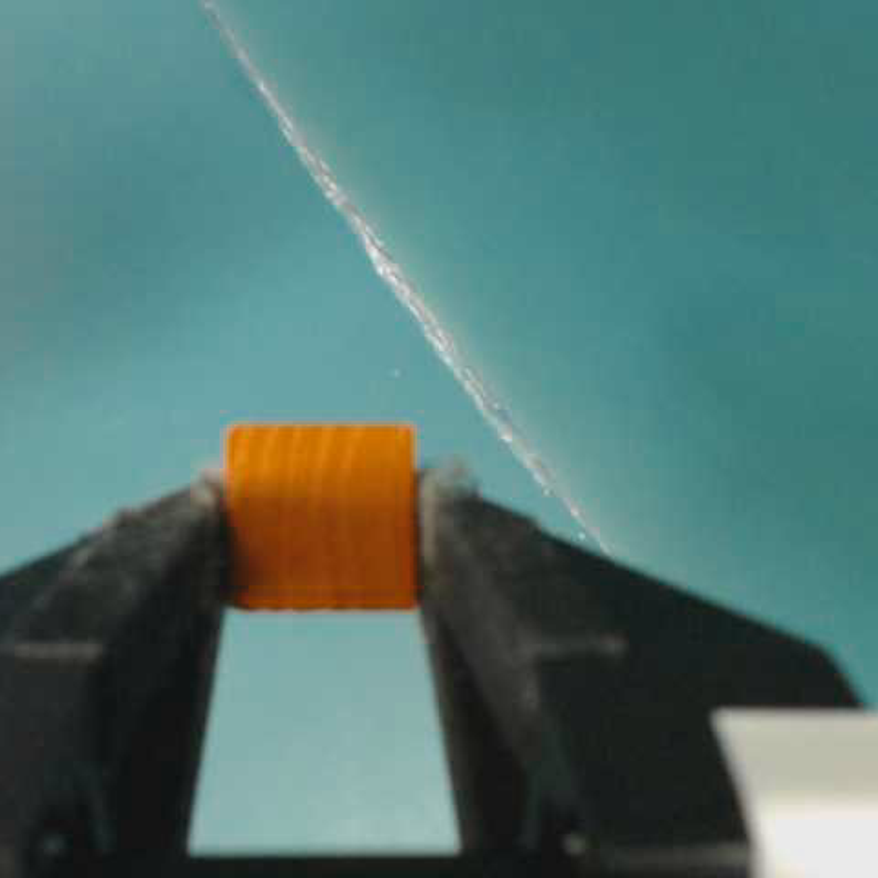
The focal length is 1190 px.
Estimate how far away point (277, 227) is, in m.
0.33
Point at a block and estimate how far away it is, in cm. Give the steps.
Location: (321, 514)
Edge pixels: (320, 425), (320, 610)
Apparent span = 610 - 425 = 185 px
Real span ≈ 2.3 cm
Distance = focal length * real span / apparent span = 1190 * 2.3 / 185 = 14.8 cm
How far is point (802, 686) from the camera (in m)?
0.08
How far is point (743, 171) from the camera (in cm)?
31.2
